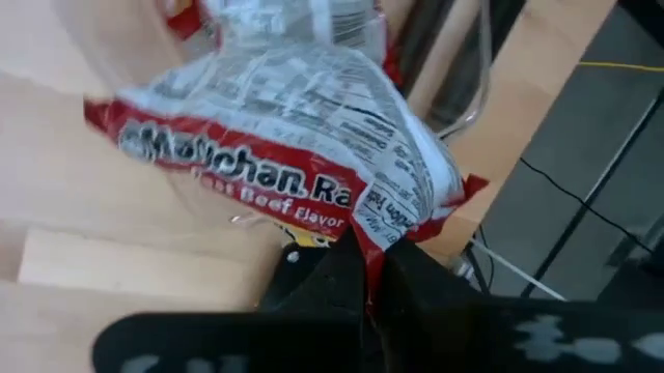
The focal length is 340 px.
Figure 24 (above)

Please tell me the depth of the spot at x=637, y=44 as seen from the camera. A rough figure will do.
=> about 132 centimeters
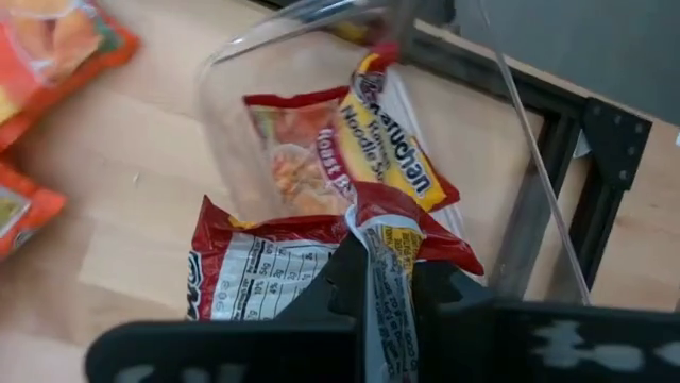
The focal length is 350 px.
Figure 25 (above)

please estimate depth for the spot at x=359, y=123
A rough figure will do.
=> about 21 centimeters
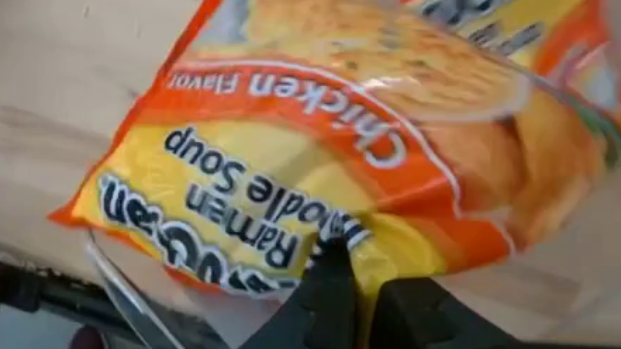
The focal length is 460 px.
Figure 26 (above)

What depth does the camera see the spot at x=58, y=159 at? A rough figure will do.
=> about 29 centimeters
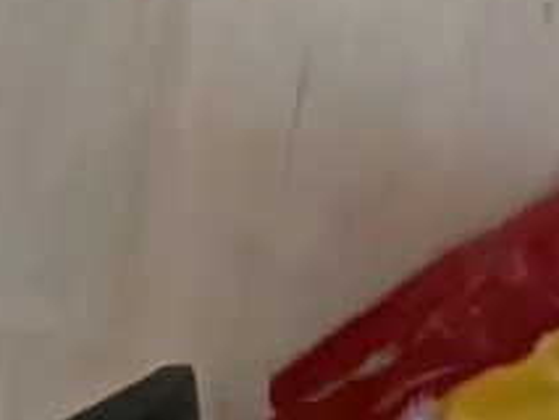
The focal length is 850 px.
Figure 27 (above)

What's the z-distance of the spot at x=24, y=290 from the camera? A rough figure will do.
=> about 14 centimeters
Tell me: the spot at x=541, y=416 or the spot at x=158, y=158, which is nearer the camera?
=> the spot at x=541, y=416
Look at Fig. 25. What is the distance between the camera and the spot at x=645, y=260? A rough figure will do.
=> about 31 centimeters
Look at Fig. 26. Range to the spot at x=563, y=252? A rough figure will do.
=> about 26 centimeters
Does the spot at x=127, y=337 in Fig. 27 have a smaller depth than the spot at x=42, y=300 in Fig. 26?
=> yep
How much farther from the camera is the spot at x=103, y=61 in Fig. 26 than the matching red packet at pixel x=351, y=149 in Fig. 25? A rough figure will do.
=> 6 centimeters
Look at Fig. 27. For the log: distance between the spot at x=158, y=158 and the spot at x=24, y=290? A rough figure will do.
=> about 3 centimeters
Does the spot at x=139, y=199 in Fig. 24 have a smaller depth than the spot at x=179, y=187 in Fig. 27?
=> nope
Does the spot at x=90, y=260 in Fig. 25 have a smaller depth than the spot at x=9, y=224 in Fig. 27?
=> nope
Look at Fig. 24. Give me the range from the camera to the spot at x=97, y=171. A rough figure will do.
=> about 22 centimeters
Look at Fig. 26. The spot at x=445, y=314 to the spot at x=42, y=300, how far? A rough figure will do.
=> about 31 centimeters
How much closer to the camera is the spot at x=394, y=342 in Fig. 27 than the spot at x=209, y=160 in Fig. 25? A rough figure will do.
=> 13 centimeters
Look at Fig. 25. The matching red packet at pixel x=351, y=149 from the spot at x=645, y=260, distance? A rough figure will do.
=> about 30 centimeters
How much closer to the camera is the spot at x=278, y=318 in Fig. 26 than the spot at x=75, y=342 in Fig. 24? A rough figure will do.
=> 20 centimeters
